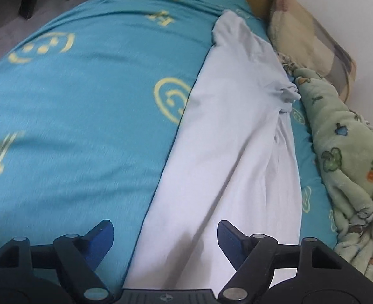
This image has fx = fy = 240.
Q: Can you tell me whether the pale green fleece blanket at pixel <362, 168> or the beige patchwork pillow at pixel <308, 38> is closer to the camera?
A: The pale green fleece blanket
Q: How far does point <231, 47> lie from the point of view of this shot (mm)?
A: Approx. 455 mm
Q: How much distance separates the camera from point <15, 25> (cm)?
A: Approx. 58.3 cm
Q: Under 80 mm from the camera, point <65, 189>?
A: No
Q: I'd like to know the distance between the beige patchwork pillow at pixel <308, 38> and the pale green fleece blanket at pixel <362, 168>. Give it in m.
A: Approx. 0.634 m
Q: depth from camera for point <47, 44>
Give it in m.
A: Approx. 0.213 m
